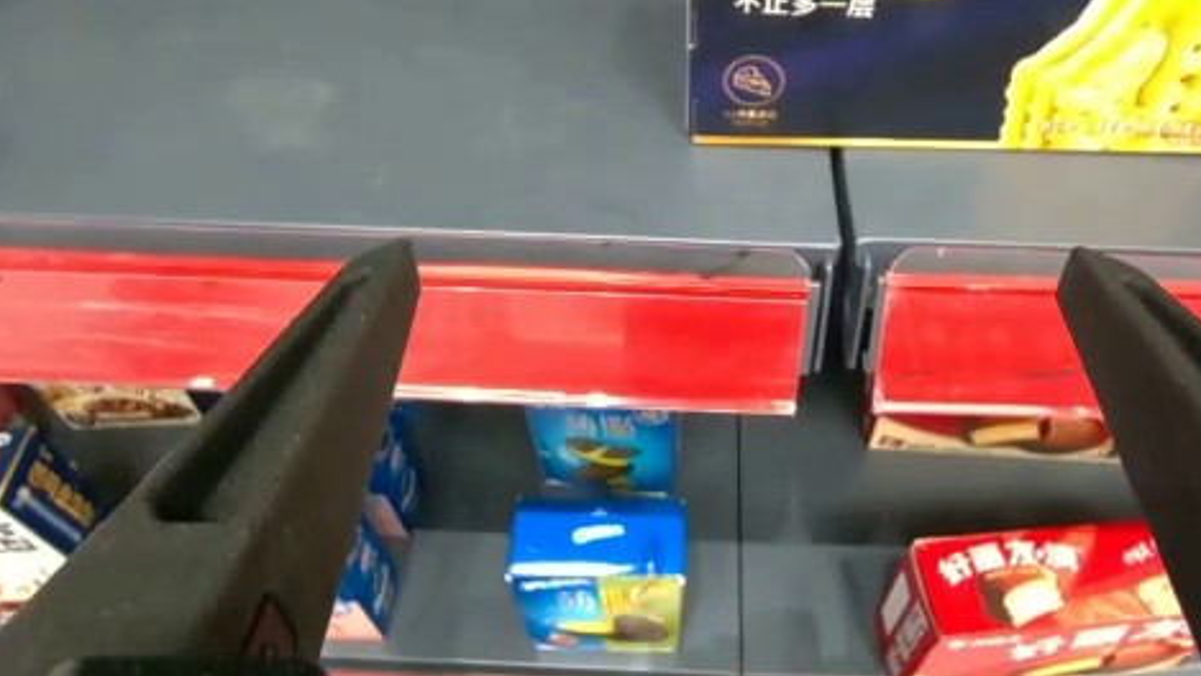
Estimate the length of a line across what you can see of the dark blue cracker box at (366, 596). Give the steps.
Actual size ~ 6.0 cm
Edges: (355, 639), (381, 540)
Apparent size = sqrt((381 - 355)**2 + (639 - 540)**2) = 102 px
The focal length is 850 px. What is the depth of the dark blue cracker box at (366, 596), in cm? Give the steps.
Distance from the camera = focal length * actual size / apparent size = 850 * 6.0 / 102 = 50.0 cm
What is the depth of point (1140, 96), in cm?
23.0
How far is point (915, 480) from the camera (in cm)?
60.8
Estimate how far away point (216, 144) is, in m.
0.25
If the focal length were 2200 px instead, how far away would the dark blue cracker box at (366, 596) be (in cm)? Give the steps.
Distance from the camera = focal length * actual size / apparent size = 2200 * 6.0 / 102 = 129.4 cm
